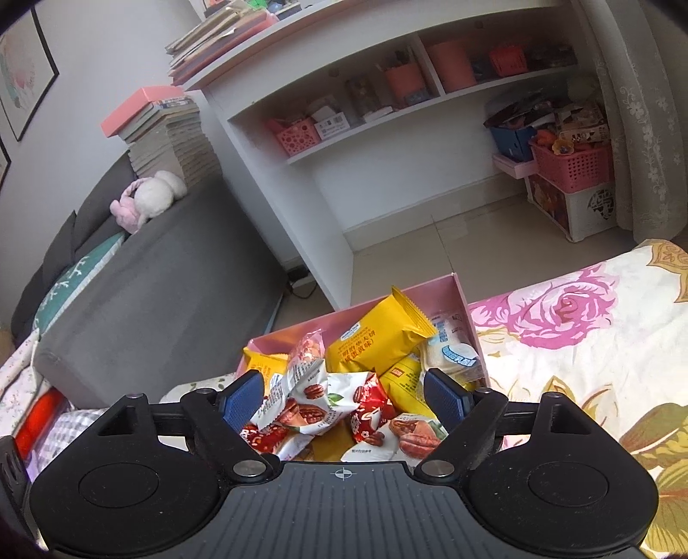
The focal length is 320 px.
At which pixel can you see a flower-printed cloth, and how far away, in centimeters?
(568, 327), 23.7 centimeters

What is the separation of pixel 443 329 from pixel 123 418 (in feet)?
0.815

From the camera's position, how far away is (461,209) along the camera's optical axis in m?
1.077

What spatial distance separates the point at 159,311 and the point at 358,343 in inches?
20.47

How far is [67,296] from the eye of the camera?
0.538m

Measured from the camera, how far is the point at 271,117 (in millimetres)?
773

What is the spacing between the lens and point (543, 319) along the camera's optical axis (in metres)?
0.257

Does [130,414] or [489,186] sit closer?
[130,414]

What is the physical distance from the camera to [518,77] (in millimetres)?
630

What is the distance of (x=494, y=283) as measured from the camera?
2.536ft

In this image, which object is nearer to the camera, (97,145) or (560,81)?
(560,81)

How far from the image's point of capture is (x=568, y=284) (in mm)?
270

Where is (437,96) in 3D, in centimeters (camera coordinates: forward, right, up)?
(70.9, 24.9, 53.5)

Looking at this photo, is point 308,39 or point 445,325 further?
point 308,39

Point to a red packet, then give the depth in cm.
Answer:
[370, 415], 23.0 cm

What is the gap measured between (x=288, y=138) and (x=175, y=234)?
1.344 ft

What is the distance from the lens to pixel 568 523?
34 millimetres

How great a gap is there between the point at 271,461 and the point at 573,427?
0.081 metres

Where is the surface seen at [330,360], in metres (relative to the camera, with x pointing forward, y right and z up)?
(0.296, -0.013, -0.058)
